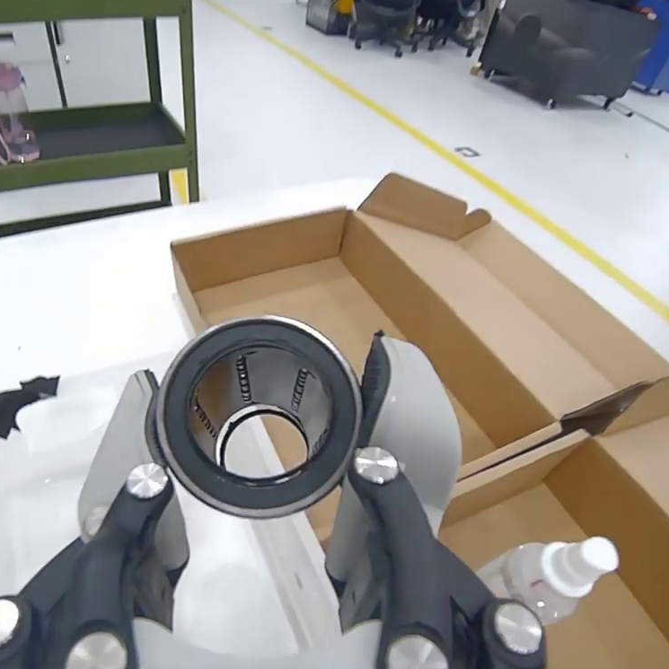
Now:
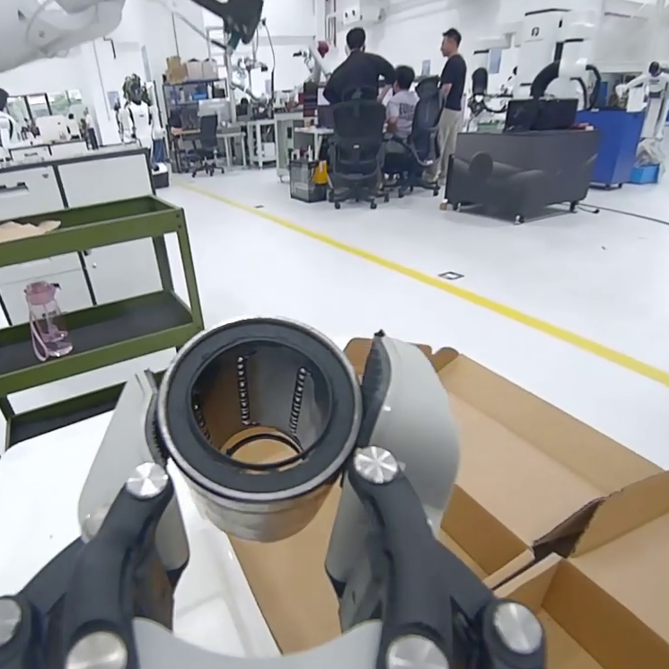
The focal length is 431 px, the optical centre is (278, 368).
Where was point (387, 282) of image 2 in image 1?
[397, 146]
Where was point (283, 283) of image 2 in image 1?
[282, 126]
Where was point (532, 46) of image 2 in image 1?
out of view
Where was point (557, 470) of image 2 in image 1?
[574, 356]
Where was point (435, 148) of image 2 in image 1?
out of view
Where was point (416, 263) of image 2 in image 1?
[431, 131]
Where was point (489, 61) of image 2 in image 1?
out of view
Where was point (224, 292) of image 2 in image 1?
[214, 124]
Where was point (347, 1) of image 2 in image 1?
out of view
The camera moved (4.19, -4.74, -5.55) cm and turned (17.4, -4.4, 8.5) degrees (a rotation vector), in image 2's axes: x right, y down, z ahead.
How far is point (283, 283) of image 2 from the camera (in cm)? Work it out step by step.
In image 1: (282, 126)
Lens distortion: small
With the camera's turn undone = (282, 126) rotated by (-17.4, 4.4, -8.5) degrees = (290, 276)
Parallax in x = 290 − 283 = 7 px, too small to triangulate
Estimated depth ≈ 248.6 cm
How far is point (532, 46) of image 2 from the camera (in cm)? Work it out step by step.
In image 1: out of view, so can't triangulate
Estimated depth ≈ 272.6 cm
